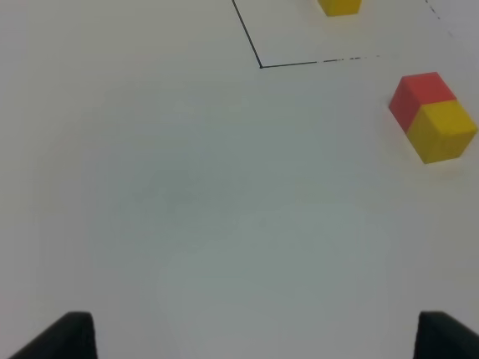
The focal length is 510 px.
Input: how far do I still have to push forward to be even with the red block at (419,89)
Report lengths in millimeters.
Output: 364 mm
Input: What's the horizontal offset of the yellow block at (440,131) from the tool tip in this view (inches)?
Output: right 6 in
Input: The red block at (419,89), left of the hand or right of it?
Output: right
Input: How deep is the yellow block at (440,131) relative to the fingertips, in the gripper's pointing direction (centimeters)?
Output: 32 cm
